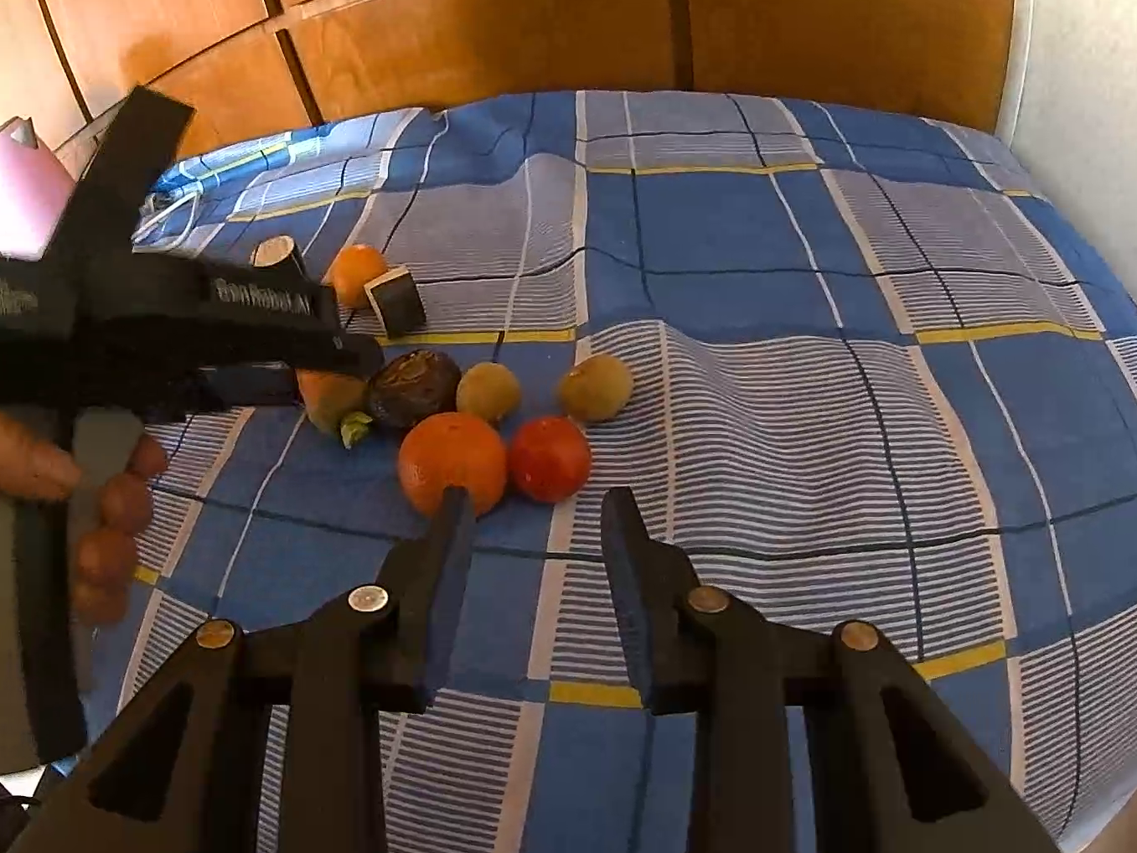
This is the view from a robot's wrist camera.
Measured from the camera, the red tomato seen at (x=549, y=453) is 0.170 metres away.
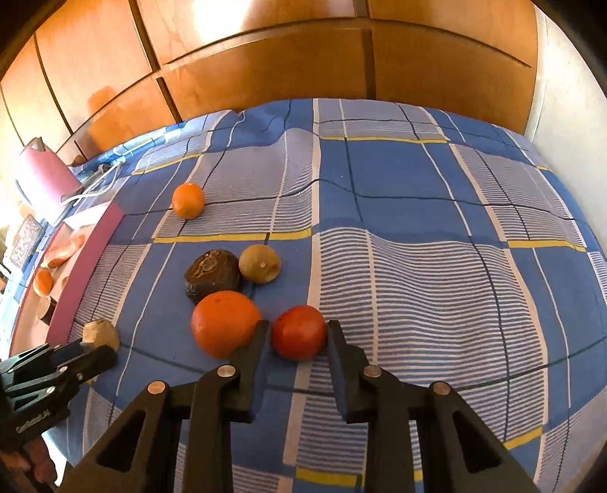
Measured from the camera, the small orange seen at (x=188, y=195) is 0.194 metres away.
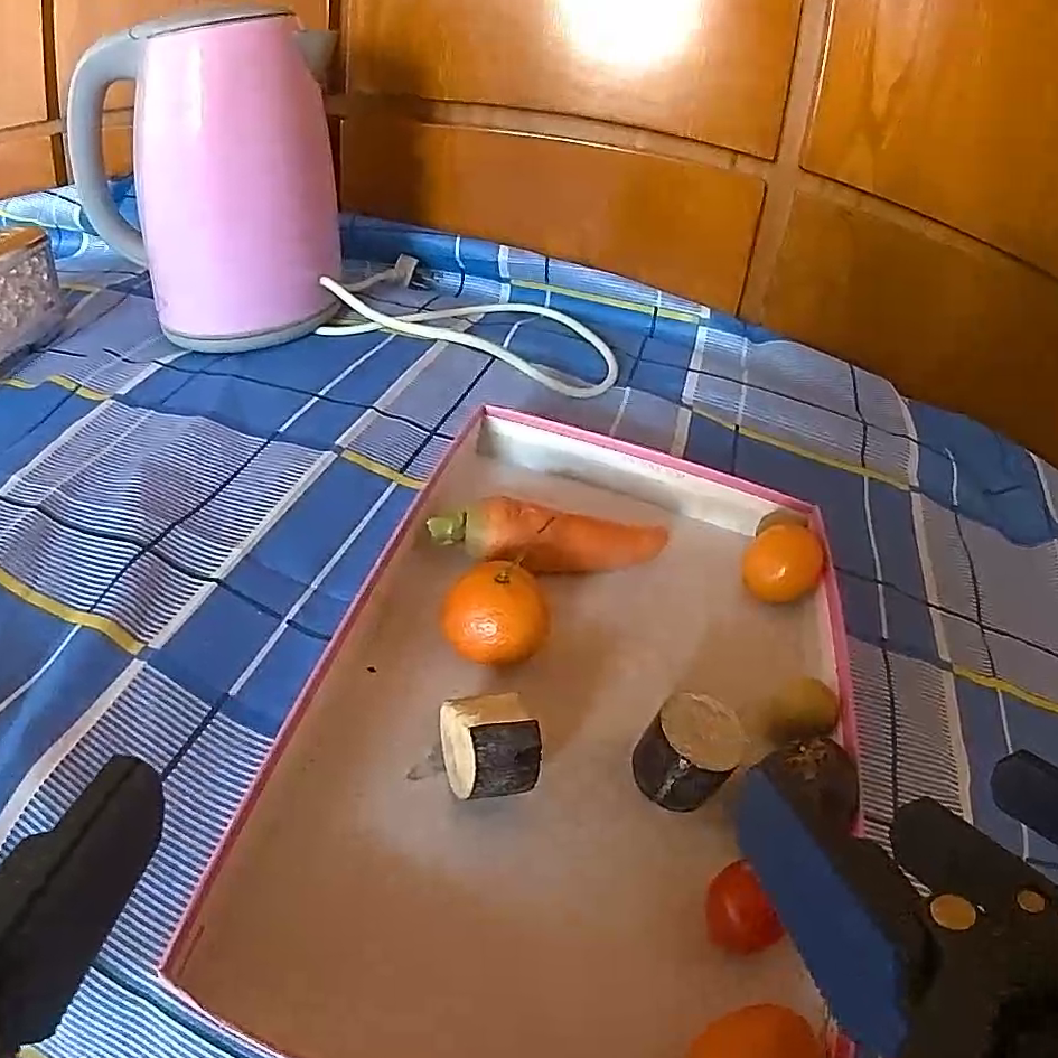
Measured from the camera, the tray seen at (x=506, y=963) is 0.175 metres away.
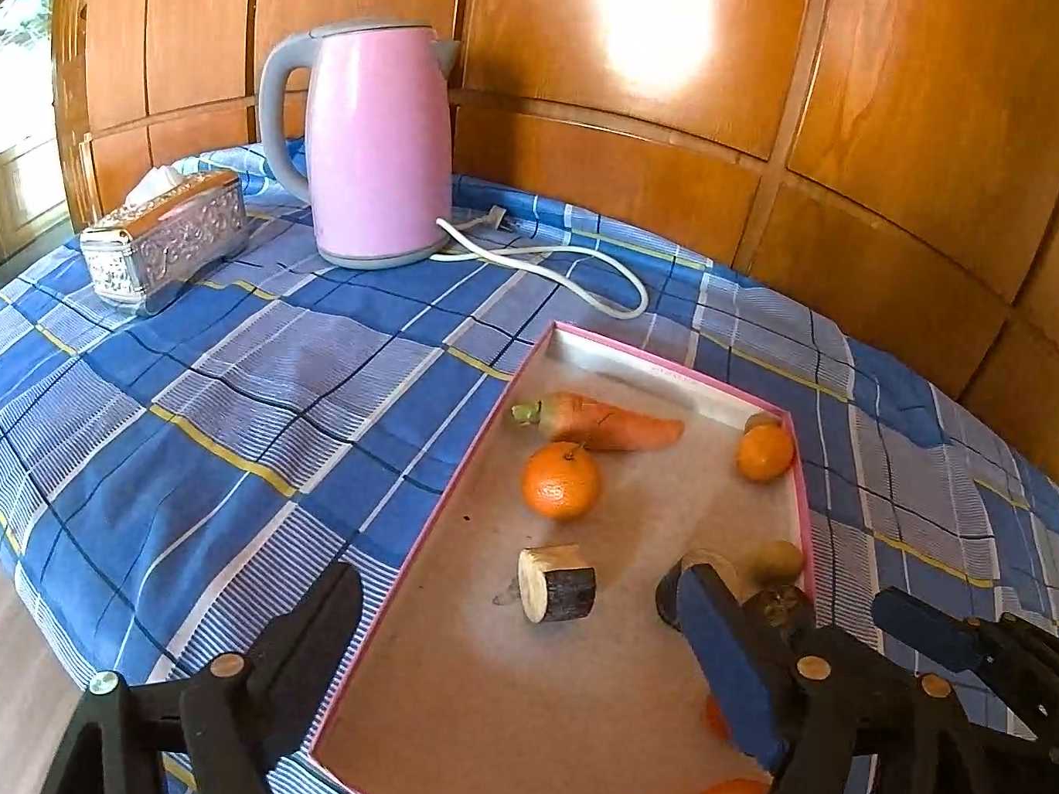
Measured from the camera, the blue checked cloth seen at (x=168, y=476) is 0.221 metres away.
